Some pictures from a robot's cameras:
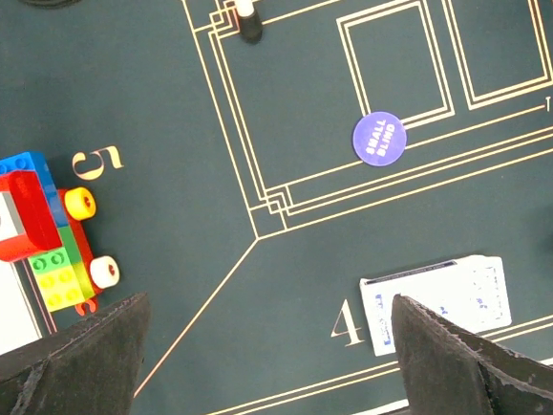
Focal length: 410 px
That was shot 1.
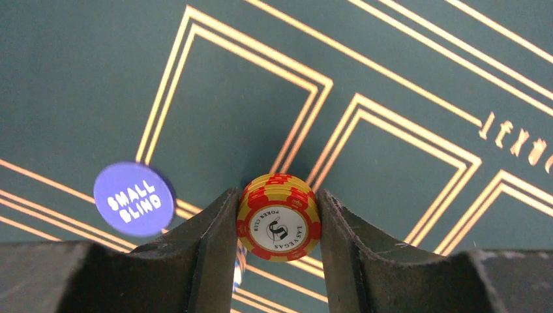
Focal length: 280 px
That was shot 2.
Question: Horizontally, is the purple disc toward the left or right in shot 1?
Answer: right

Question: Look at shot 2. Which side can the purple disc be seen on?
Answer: left

